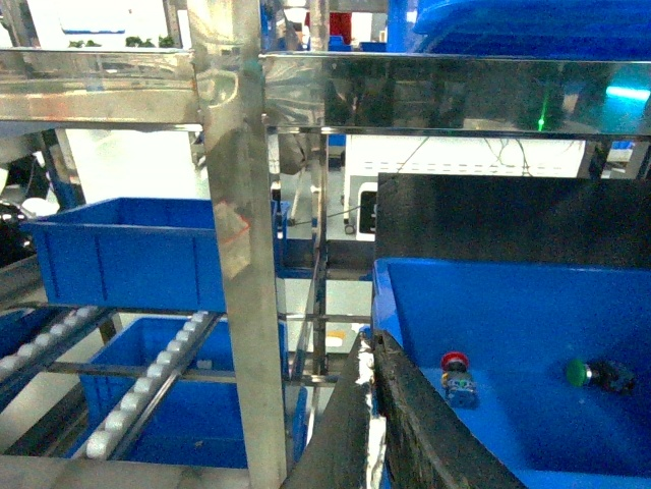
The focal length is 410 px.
**Determine whether the surface at (551, 221) is positioned at a distance of less than 300 millimetres from the camera.**
No.

**Determine whether the surface at (198, 75) is positioned at a distance of less than 90 millimetres from the camera.**
No.

**Determine whether the surface at (619, 445) is positioned at a distance of less than 900 millimetres from the camera.**
Yes.

**Determine whether the surface at (55, 365) is positioned at a distance of less than 2000 millimetres from the camera.**
Yes.

**Determine whether the surface at (630, 16) is positioned at a distance of less than 90 millimetres from the camera.**
No.

**Determine whether the surface at (56, 367) is positioned at a distance of less than 1000 millimetres from the camera.**
Yes.

**Straight-line distance, the surface at (198, 75) to the surface at (619, 445) (mm)?**
Roughly 576 millimetres.

